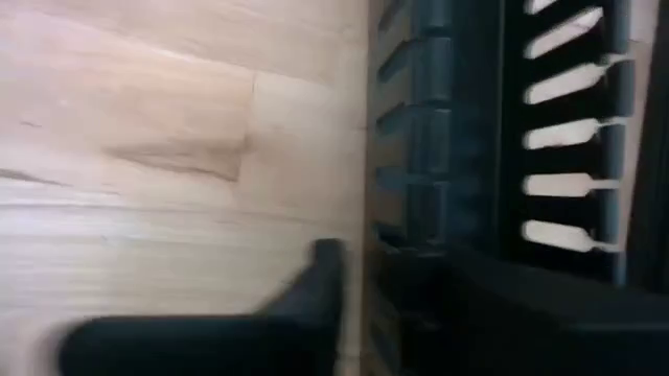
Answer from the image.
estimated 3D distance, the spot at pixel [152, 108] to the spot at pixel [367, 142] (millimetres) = 66
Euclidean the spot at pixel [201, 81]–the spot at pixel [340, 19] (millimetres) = 48
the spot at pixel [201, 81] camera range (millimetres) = 100
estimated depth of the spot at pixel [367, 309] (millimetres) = 109
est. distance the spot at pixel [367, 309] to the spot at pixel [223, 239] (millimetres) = 51
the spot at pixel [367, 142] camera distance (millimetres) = 113
